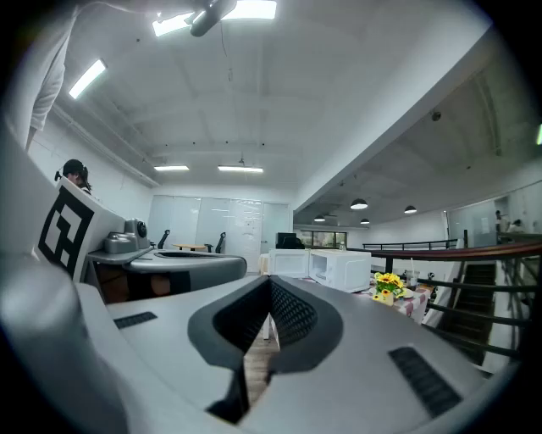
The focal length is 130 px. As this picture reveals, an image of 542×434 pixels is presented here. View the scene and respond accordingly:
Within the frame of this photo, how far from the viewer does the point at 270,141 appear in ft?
10.561

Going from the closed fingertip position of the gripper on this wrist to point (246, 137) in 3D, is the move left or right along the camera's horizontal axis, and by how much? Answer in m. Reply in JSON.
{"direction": "left", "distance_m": 0.703}

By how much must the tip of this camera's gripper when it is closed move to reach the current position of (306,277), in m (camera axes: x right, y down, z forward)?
(0.315, 0.486, 0.931)

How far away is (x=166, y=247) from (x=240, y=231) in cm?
278.7

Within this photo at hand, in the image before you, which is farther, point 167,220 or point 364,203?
point 167,220

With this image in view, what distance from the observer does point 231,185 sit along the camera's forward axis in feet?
14.446

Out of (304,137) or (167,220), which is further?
(167,220)

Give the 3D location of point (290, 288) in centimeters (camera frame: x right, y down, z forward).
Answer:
(1.3, 5.1, 8.2)

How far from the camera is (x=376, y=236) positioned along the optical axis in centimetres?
515.2

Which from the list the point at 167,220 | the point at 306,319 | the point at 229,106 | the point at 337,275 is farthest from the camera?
the point at 167,220

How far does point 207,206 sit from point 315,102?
424.3 cm

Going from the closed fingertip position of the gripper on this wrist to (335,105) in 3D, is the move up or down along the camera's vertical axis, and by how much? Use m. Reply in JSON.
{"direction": "up", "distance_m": 1.967}

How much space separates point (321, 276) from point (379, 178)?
4.221 meters

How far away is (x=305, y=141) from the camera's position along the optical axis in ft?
10.128

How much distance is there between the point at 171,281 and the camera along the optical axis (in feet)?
0.233

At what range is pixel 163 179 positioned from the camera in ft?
13.814

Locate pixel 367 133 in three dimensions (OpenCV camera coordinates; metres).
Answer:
(1.124, -0.977, 1.142)

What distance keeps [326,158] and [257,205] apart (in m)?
2.702

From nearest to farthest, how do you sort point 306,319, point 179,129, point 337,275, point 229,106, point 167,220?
point 306,319
point 337,275
point 229,106
point 179,129
point 167,220

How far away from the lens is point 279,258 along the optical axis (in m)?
1.033

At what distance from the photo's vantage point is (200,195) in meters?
4.185

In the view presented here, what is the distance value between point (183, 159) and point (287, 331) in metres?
5.285

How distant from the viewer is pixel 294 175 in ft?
14.398

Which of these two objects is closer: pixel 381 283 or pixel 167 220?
pixel 381 283

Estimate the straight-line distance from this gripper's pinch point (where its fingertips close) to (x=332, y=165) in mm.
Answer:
2389

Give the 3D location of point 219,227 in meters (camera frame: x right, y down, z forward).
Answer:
(-1.724, 0.375, 4.036)

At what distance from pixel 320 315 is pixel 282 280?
0.044 meters
